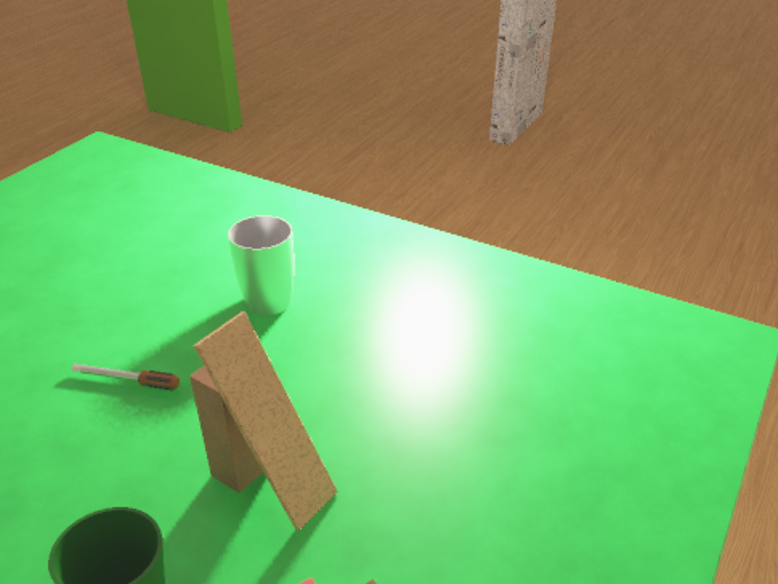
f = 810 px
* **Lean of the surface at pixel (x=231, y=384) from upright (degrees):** 28
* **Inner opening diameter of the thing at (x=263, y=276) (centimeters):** 6.6
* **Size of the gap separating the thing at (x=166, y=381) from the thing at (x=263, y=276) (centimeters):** 13.0
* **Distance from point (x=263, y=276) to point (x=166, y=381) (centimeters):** 15.6
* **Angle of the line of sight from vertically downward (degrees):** 54
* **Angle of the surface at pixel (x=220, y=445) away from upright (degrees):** 0
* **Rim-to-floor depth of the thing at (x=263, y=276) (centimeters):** 9.0
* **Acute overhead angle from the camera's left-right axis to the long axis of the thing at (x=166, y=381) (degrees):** 12
